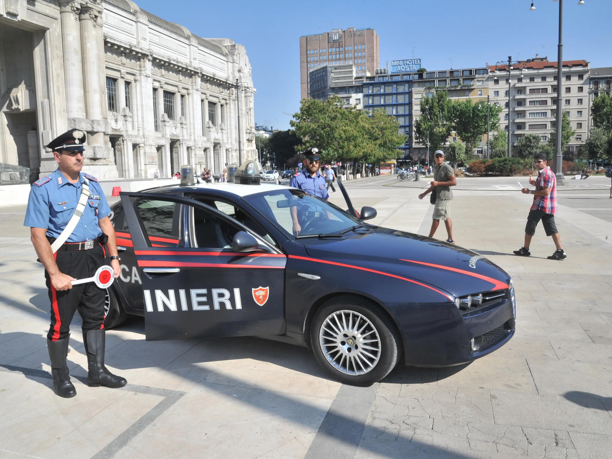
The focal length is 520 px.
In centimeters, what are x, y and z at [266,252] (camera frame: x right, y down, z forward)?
(-32, 18, 415)

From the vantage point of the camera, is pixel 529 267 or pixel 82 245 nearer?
pixel 82 245

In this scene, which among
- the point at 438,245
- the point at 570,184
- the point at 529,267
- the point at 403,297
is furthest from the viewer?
the point at 570,184

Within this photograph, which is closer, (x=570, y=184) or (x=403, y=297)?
(x=403, y=297)

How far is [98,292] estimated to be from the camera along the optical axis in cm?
390

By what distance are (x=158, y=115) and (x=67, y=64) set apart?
71.2 feet

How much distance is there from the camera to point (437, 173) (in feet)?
31.0

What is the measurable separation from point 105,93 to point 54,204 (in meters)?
39.3

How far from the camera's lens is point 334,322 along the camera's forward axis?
3.91 m

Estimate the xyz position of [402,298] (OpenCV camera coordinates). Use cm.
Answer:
(68, 49, 363)

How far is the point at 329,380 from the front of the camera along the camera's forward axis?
406 cm

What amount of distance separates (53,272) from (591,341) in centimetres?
460

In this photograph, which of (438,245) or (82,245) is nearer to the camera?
(82,245)

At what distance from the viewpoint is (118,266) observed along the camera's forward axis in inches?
158

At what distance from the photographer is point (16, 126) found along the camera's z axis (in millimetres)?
39270

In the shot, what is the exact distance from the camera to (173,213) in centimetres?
468

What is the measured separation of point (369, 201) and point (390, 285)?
61.6 ft

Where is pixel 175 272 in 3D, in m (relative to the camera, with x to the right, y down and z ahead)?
(-1.07, 0.35, 4.21)

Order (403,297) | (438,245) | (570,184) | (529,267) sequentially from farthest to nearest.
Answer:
1. (570,184)
2. (529,267)
3. (438,245)
4. (403,297)

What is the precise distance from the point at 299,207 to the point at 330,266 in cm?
120

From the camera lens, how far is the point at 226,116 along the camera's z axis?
7246 centimetres

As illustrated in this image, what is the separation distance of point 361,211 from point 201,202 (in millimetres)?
2100

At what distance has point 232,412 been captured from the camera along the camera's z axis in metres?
3.58
